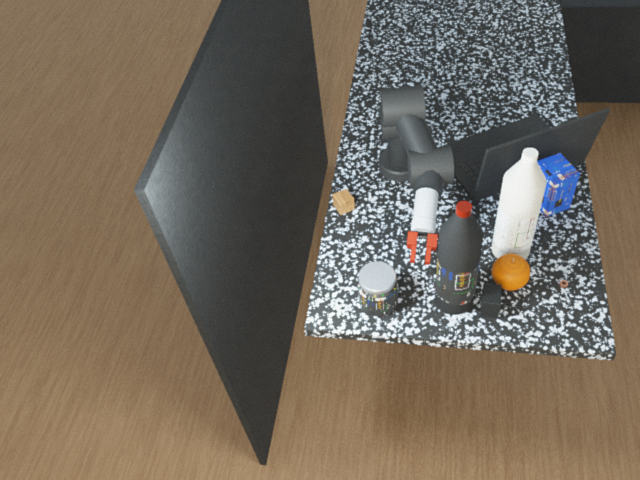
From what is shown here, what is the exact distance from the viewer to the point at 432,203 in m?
1.457

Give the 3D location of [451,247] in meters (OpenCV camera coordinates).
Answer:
(0.259, 0.015, 1.254)

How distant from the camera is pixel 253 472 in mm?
2139

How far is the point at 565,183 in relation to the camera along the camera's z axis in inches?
59.26

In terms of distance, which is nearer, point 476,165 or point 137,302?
point 476,165

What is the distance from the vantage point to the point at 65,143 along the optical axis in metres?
3.366

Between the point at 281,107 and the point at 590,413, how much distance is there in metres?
1.464

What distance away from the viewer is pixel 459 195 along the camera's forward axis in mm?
1655

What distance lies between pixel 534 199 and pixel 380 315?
41.6 cm

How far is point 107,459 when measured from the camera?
222.0cm

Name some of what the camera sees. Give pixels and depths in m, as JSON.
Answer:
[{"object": "bottle", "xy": [519, 206], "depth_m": 1.353}, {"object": "laptop", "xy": [507, 154], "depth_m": 1.499}]

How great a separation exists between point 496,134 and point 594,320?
24.37 inches

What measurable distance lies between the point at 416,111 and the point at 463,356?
1.157 metres

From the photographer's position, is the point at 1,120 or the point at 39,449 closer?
the point at 39,449

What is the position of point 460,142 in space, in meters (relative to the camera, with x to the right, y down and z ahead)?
(0.390, -0.271, 1.766)

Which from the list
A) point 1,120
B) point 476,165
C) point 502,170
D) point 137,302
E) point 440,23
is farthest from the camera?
point 1,120

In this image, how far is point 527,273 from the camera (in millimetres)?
1408

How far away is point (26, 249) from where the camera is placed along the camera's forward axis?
9.518ft
